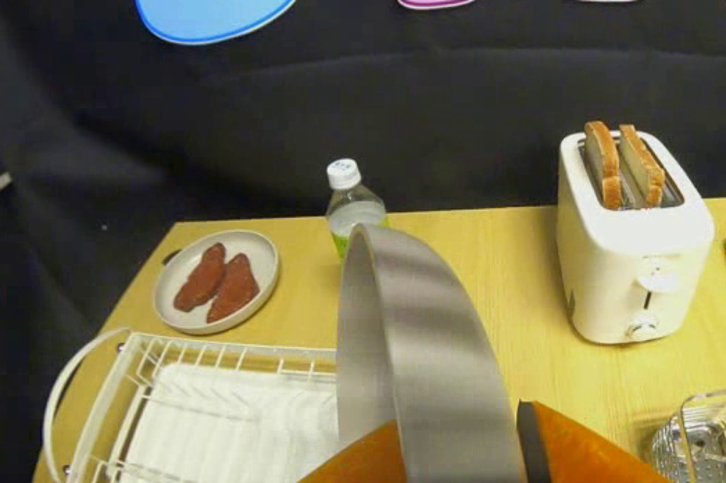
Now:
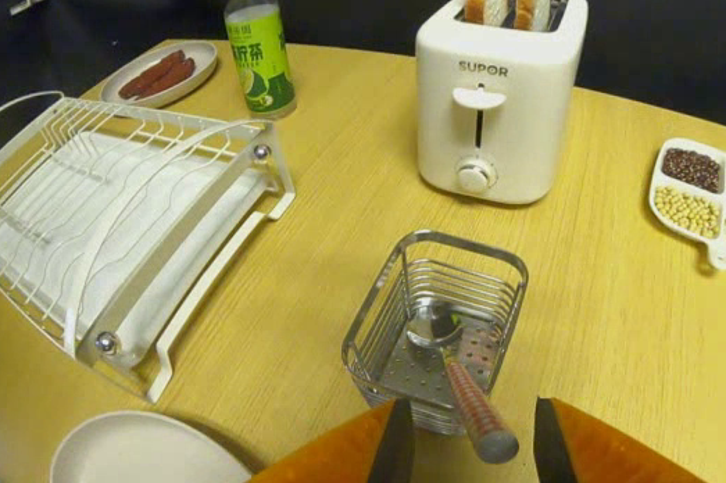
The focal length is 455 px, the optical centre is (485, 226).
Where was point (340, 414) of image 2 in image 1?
out of view
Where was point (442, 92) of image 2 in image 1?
[624, 281]
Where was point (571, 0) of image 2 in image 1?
[651, 146]
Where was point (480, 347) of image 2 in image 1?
[718, 447]
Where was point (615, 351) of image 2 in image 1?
out of view
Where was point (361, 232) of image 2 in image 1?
[573, 398]
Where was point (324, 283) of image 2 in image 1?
hidden
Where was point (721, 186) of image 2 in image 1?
out of view
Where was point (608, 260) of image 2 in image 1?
out of view
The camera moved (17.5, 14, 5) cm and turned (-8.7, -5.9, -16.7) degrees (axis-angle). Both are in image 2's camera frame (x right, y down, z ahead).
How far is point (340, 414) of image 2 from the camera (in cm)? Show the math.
In image 1: out of view, so can't triangulate
Depth ≈ 25.1 cm
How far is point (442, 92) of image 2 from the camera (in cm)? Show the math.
In image 1: (624, 281)
Lens distortion: too large to triangulate
Depth ≈ 31.6 cm
